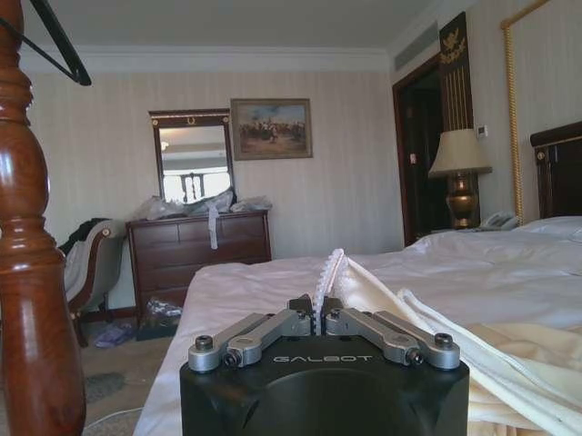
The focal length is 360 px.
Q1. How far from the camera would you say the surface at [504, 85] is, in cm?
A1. 248.1cm

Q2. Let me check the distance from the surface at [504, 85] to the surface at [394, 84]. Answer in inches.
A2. 60.6in

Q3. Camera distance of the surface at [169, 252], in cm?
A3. 299.8cm

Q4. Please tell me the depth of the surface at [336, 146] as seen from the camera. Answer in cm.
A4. 382.7cm

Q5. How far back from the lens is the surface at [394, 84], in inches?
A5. 152.4in

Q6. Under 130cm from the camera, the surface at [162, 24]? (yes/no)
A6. no

